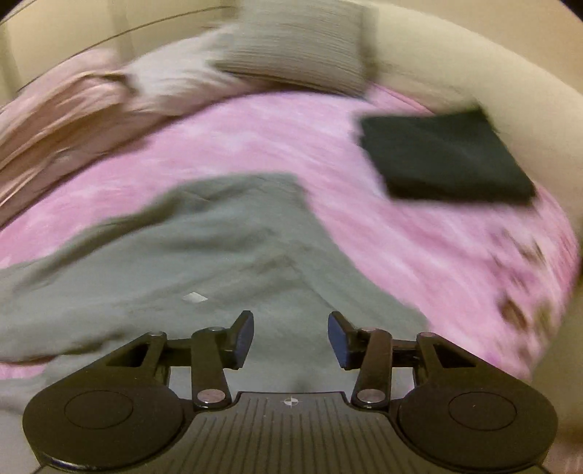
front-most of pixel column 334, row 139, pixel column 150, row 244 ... pixel column 150, row 244
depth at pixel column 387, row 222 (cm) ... 36.3
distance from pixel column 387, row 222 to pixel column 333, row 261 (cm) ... 11.0
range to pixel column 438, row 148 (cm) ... 40.3
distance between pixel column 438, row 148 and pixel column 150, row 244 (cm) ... 49.5
